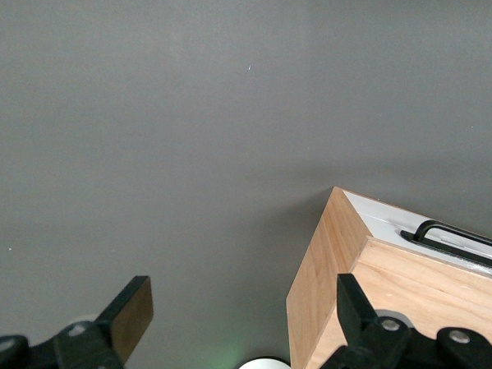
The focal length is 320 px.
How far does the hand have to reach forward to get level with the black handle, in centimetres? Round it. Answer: 26 cm along the approach axis.
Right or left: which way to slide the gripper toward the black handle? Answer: Right, judging by the image.
